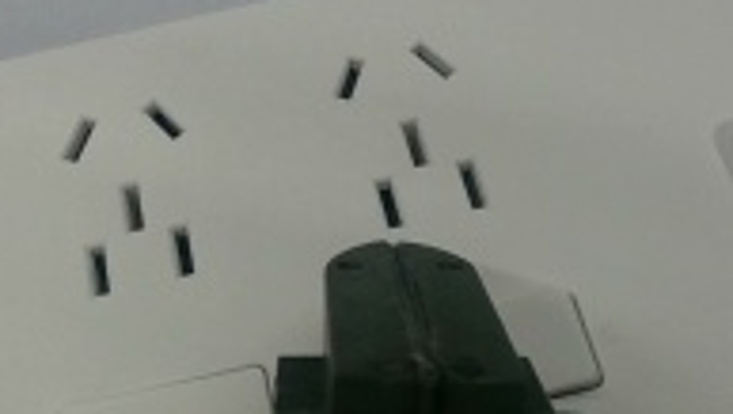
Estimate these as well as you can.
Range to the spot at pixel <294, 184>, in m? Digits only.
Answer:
0.125
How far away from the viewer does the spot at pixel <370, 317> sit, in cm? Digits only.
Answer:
8.5
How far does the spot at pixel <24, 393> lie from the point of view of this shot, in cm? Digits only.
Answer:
11.1
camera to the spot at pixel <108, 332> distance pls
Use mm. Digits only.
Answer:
115
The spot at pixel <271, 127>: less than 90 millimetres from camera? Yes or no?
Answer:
No.
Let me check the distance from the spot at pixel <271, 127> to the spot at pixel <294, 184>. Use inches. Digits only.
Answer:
0.4
